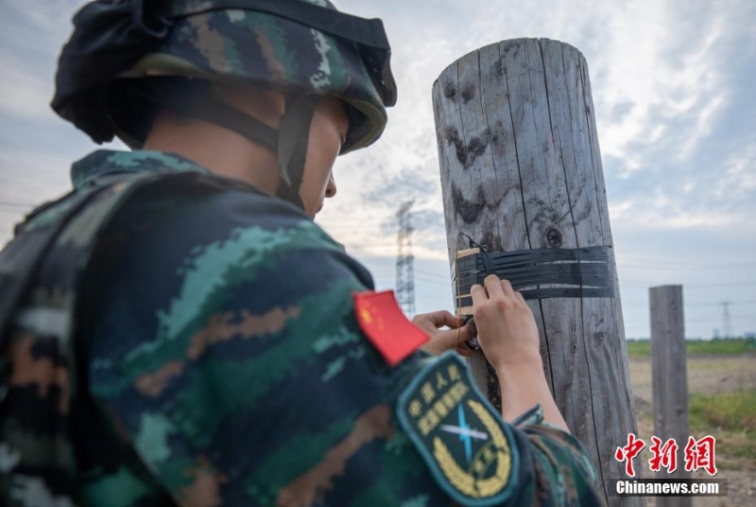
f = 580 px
- camera-to-black tape wrapped on pole at 536,272 distance: 98.8 cm
- the shoulder sleeve patch at 387,325 distance from viewpoint: 52.8 cm
- Distance (the shoulder sleeve patch at 387,325, the black tape wrapped on pole at 536,272): 52.9 cm
- camera-to-surface at 184,111 distance: 66.3 cm
